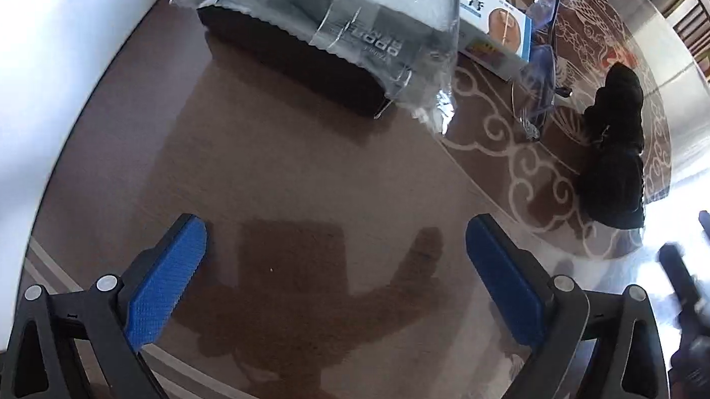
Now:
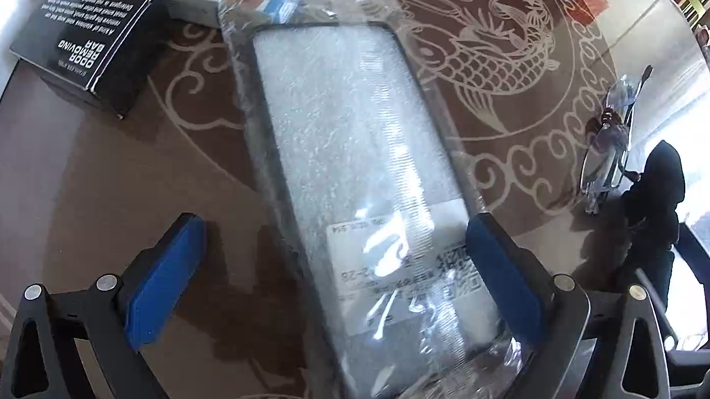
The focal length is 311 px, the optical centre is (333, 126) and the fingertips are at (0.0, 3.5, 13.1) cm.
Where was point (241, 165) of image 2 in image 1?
[494, 188]
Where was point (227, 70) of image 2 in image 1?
[475, 97]
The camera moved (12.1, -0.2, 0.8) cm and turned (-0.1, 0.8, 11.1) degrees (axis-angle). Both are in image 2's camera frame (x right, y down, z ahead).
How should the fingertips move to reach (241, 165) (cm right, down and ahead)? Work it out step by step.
Match in image 1: (494, 188)
Lens distortion: too large to triangulate
Depth ≈ 12.8 cm
Right of the camera ≈ -4.0 cm
Down from the camera ≈ 1.7 cm
From the fingertips = (right, down, depth) − fingertips = (-4.0, 1.7, 12.8) − (0.0, 3.5, 13.1) = (-4.0, -1.8, -0.3) cm
Would closing now pinch that exact spot? maybe
